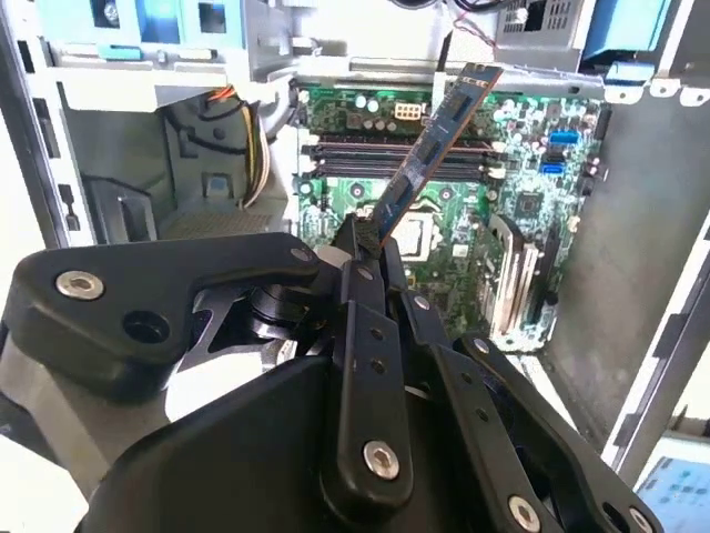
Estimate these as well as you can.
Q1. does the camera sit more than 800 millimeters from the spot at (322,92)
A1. No.

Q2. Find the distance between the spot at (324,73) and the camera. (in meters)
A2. 0.333 meters.

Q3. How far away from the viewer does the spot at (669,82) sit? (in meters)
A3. 0.198 meters.

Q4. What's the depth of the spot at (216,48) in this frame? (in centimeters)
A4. 18.2 centimeters.

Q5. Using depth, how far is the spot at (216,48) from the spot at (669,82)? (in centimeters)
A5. 20.2 centimeters.

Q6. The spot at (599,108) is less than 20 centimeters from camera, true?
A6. No.

